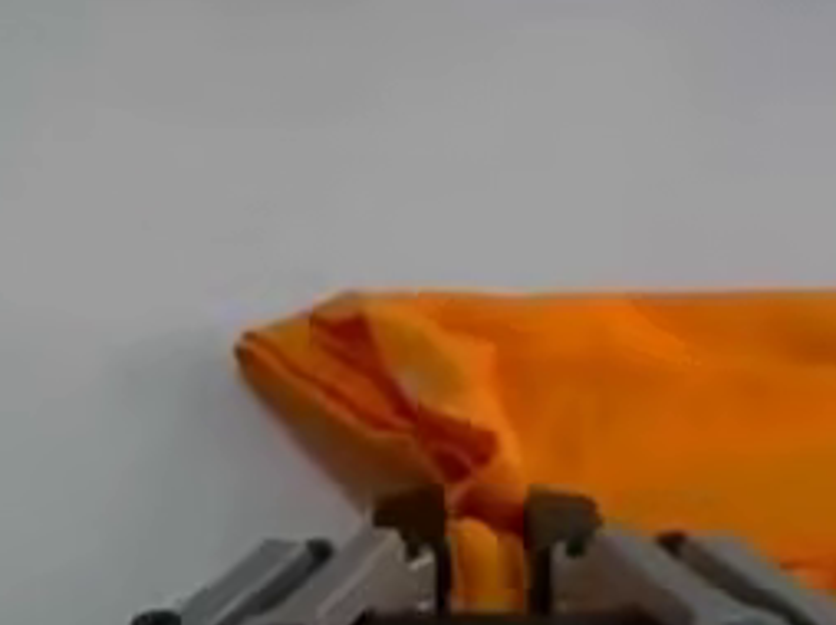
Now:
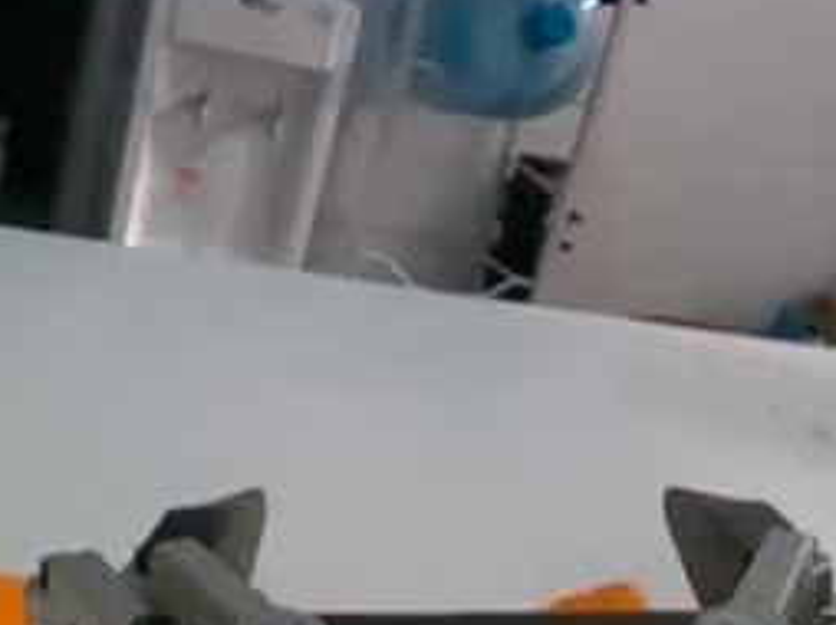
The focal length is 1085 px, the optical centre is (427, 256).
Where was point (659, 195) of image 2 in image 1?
out of view
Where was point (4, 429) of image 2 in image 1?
[585, 51]
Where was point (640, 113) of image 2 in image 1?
out of view
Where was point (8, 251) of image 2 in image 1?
out of view
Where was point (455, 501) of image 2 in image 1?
out of view
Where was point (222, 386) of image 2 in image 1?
[743, 19]
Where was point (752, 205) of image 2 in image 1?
out of view
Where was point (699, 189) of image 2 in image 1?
out of view
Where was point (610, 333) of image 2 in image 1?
out of view
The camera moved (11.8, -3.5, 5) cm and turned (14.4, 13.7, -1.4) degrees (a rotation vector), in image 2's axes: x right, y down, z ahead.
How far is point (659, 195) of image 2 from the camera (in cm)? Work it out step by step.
Match in image 1: out of view, so can't triangulate
Depth by eye ≈ 229.7 cm
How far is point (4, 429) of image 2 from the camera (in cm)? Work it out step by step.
Match in image 1: (585, 51)
Lens distortion: small
With the camera's turn undone = (585, 51) rotated by (-14.4, -13.7, 1.4) degrees = (324, 329)
Parallax in x = 324 - 4 = 320 px
Pixels from centre = 324 - 427 = -103 px
Depth = (focal length * move right - pixels from centre * move ahead) / parallax = (1085 * 11.8 - (-103) * 5) / 320 = (12803 - (-515)) / 320 = 13318 / 320 = 41.6 cm
